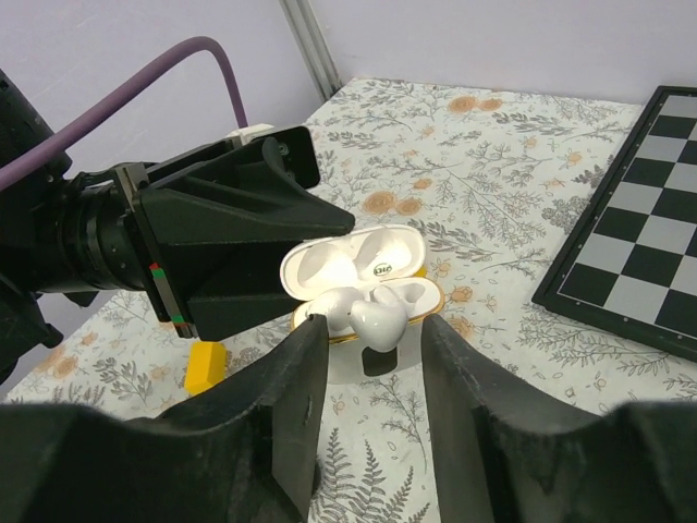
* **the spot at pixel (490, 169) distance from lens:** 0.526 metres
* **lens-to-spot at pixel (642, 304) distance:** 0.338 metres
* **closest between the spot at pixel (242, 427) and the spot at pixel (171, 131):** the spot at pixel (242, 427)
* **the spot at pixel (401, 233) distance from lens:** 0.173 metres
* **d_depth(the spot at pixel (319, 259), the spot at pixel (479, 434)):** 0.102 metres
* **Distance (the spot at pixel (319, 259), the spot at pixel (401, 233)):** 0.031 metres
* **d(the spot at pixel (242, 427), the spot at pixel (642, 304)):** 0.361 metres
